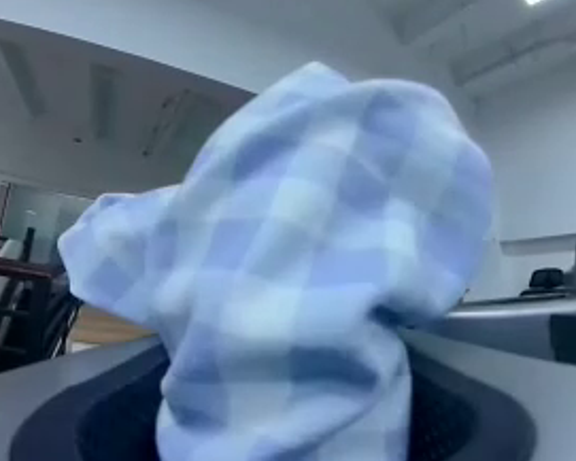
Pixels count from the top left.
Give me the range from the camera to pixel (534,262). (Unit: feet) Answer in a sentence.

It's roughly 8.9 ft from the lens.

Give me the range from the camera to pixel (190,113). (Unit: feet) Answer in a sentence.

It's roughly 16.0 ft from the lens.

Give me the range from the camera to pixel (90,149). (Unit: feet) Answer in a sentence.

It's roughly 19.5 ft from the lens.

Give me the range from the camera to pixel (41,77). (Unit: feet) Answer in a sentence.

It's roughly 12.7 ft from the lens.

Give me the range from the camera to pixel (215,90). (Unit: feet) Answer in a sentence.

It's roughly 5.7 ft from the lens.

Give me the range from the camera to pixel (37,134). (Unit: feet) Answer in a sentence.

It's roughly 17.3 ft from the lens.

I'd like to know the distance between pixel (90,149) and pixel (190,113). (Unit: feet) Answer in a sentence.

It comes to 9.2 ft.

